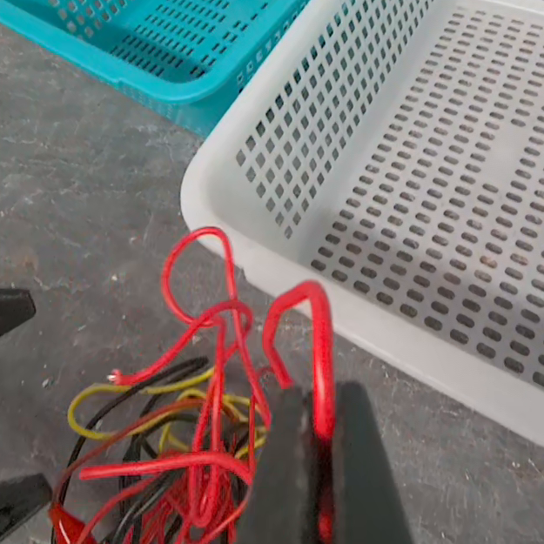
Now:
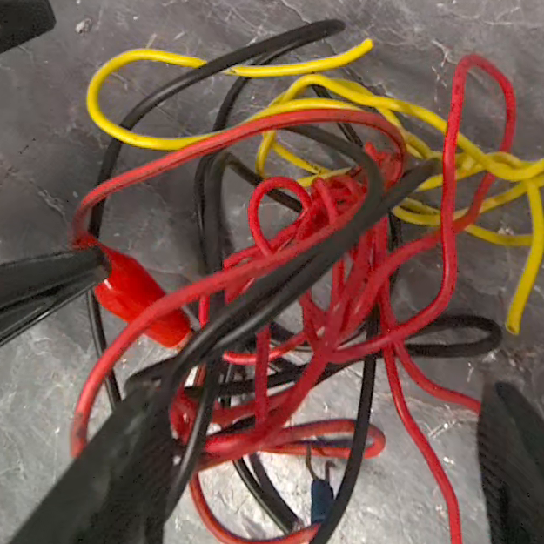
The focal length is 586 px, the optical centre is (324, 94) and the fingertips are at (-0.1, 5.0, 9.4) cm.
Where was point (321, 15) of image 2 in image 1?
[196, 355]
